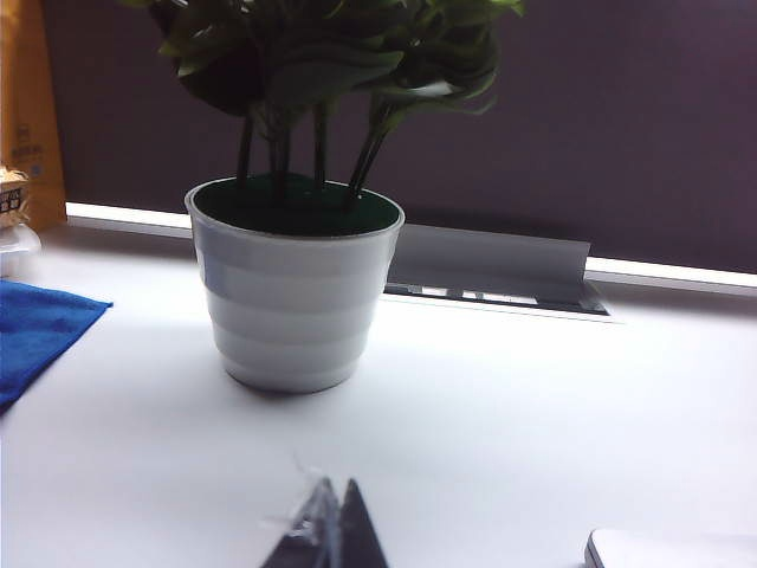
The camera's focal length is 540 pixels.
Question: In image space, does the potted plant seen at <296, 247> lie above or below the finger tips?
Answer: above

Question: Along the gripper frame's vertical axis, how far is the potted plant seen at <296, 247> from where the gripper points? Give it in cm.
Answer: 6.5 down

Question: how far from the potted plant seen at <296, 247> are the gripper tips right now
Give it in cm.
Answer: 25.9

